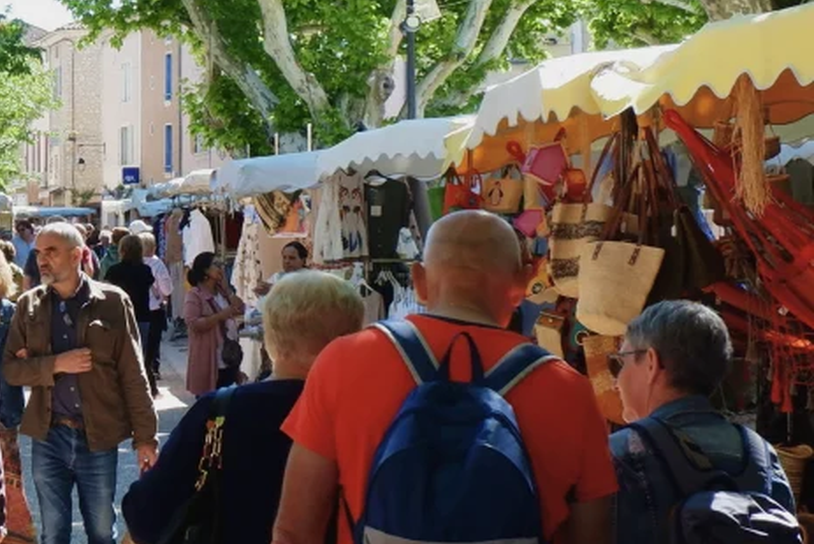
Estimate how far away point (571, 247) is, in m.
6.230
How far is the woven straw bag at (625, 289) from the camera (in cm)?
564.1
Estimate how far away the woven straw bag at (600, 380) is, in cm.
608.2
